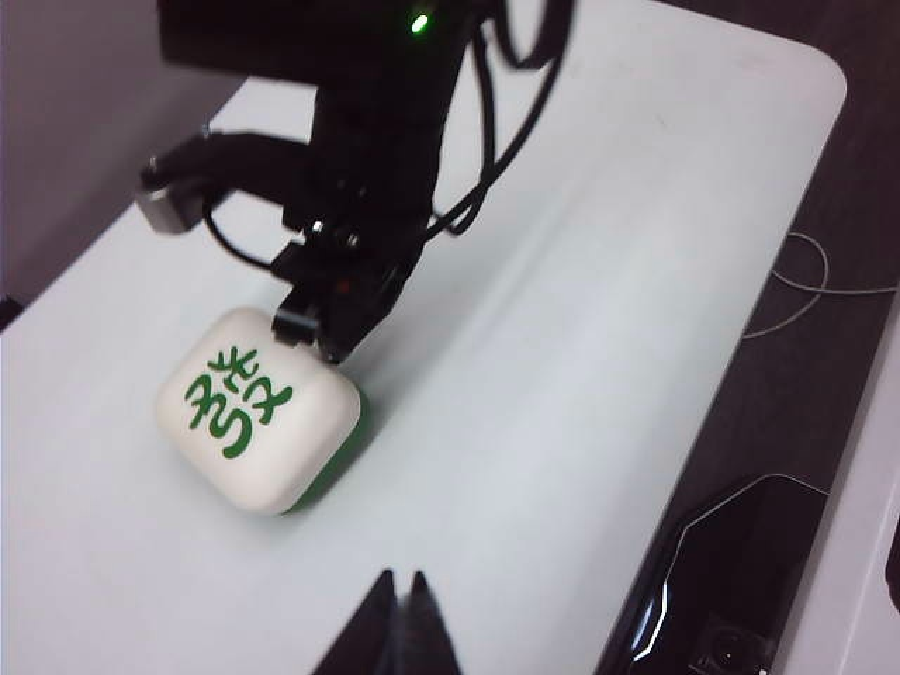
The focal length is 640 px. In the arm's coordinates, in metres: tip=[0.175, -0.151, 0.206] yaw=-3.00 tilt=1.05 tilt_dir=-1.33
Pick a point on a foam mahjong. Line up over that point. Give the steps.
Foam mahjong: pixel (252, 408)
Going straight down, the gripper lands: below the picture
Offset right in the picture ≈ -0.136 m
Offset up in the picture ≈ 0.123 m
Picture right, in the arm's axes = (cos(yaw), sin(yaw)) = (cos(-3.00), sin(-3.00)) = (-0.990, -0.141)
Picture up, in the arm's axes = (-sin(yaw), cos(yaw)) = (0.141, -0.990)
Move = offset right × picture right + offset up × picture up = -0.136 × (-0.990, -0.141) + 0.123 × (0.141, -0.990) = (0.152, -0.103) m
Target = tip + move = (0.175, -0.151) + (0.152, -0.103) = (0.327, -0.254) m
Length of the move = √(0.152² + (-0.103)²) = 0.184 m
Lined up already (within 0.02 m)? 0.184 ≥ 0.02, so no
